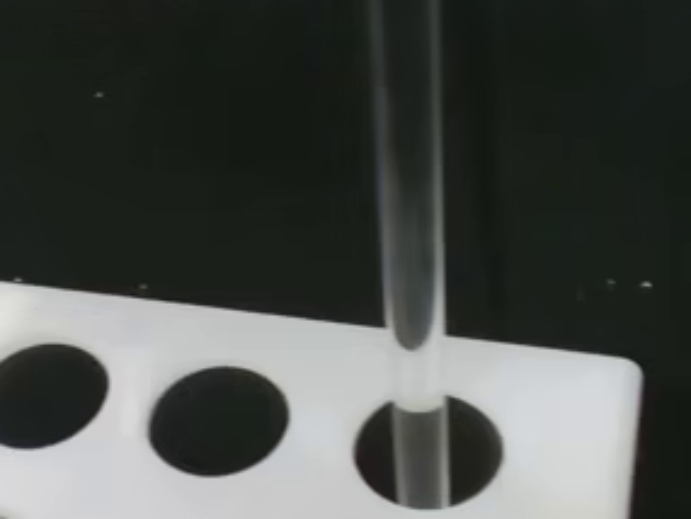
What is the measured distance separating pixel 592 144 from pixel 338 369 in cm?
16.9

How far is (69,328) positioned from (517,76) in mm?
192

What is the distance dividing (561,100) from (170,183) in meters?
0.101

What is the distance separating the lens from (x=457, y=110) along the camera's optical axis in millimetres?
385

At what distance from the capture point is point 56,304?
9.26 inches

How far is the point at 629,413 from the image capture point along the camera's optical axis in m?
0.218

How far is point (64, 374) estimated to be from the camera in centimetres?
33.1

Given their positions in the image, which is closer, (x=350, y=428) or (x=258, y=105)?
(x=350, y=428)

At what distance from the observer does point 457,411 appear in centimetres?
22.3

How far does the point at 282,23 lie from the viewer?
1.352ft

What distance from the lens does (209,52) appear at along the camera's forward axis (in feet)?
1.334

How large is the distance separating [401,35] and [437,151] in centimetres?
4.6

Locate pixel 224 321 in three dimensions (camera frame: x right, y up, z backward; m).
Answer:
(-0.019, -0.010, -0.231)

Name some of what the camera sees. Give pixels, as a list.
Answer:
- glass rod (401, 141)

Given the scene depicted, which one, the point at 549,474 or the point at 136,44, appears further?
the point at 136,44

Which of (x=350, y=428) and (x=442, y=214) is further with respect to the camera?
(x=442, y=214)

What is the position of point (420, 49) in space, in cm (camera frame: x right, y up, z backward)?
(1.9, 5.5, -39.7)

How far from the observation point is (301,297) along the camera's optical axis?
0.348m
